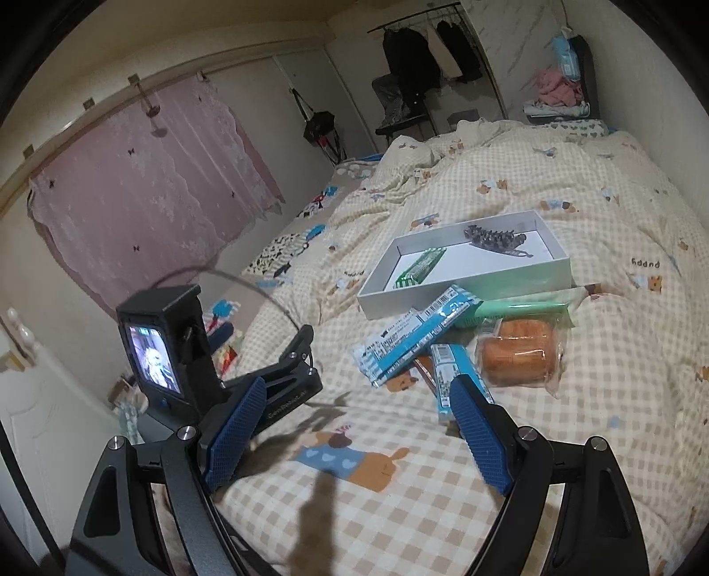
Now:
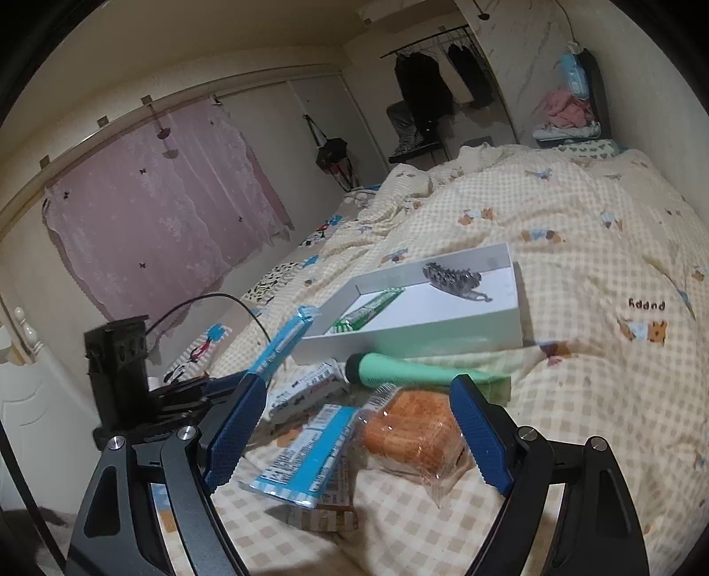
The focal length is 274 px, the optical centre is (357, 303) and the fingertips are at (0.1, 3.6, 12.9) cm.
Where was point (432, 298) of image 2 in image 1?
[477, 255]
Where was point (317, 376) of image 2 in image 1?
[407, 323]
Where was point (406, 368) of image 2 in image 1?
[497, 306]
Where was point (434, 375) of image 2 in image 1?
[520, 308]
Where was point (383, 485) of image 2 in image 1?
[513, 393]
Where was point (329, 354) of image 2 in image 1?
[401, 306]
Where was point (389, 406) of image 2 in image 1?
[501, 333]
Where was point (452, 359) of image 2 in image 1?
[522, 298]
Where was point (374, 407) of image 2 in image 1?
[490, 335]
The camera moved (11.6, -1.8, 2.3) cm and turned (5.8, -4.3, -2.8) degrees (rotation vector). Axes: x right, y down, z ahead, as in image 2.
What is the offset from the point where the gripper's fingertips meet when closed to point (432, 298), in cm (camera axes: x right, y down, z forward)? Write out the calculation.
Match in image 1: (477, 255)
Lens distortion: too large to triangulate
Estimated depth ≈ 35.6 cm
Right of the camera ≈ 10.0 cm
Down from the camera ≈ -0.7 cm
Offset = (right, down, depth) - fingertips = (10.0, -0.7, 35.6) - (0.1, 3.6, 12.9) = (9.9, -4.3, 22.7) cm
Between the fingers? no
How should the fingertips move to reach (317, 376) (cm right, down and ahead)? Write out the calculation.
Match in image 1: (407, 323)
Lens distortion: small
Without the rotation = (407, 323) rotated by (-5.8, 4.3, 2.8) degrees = (428, 355)
Shift in x = 428 - 317 = 111 px
Pixels from centre = 428 - 357 = 71 px
Depth = (focal length × move right - pixels from centre × move ahead) / shift = (274 × 11.6 - 71 × 2.3) / 111 = (3178.4 - 163.3) / 111 = 3015.1 / 111 = 27.2 cm
Right of the camera ≈ -4.1 cm
Down from the camera ≈ 7.5 cm
Offset = (right, down, depth) - fingertips = (-4.1, 7.5, 27.2) - (0.1, 3.6, 12.9) = (-4.2, 3.9, 14.3) cm
Between the fingers? no
